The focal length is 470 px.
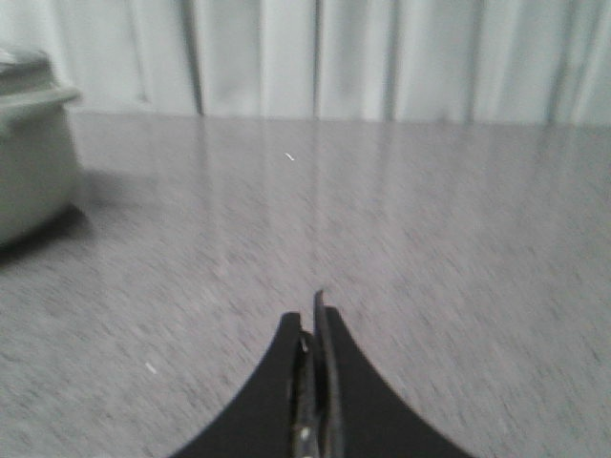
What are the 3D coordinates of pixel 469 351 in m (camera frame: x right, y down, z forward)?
(0.093, 0.075, 0.265)

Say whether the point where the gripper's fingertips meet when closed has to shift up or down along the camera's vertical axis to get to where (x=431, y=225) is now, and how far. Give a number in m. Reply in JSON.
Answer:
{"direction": "up", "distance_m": 0.025}

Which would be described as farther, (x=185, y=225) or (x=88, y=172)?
(x=88, y=172)

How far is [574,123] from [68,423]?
737mm

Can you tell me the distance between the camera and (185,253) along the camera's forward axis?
14.36 inches

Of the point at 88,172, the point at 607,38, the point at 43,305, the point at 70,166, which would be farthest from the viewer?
the point at 607,38

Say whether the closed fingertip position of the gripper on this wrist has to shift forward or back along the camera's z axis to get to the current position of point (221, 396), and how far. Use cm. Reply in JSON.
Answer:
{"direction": "forward", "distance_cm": 12.2}

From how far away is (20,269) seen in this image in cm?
34.7

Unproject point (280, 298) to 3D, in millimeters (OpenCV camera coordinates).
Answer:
(-15, 53, 311)

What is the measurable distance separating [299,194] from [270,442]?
408mm

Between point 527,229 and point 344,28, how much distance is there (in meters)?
0.434

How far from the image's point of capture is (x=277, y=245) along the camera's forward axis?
375 mm

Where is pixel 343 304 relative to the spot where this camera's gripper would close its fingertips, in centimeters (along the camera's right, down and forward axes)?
(2.3, 2.4, 18.7)

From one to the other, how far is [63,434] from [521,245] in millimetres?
330

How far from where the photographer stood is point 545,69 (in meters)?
0.677

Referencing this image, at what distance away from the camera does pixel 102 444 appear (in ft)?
0.702

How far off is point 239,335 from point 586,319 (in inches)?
8.35

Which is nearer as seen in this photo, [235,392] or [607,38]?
[235,392]

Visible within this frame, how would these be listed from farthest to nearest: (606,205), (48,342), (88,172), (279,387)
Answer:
(88,172) > (606,205) > (48,342) > (279,387)

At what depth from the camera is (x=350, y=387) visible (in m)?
0.079

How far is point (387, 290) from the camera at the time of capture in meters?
0.318

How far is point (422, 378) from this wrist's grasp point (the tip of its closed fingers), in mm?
153

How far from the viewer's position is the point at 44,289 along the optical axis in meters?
0.323

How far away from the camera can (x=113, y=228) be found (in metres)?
0.405

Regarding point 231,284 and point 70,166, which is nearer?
point 231,284

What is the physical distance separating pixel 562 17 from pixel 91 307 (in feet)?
2.243

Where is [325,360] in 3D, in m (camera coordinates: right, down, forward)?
(0.004, 0.027, 0.089)
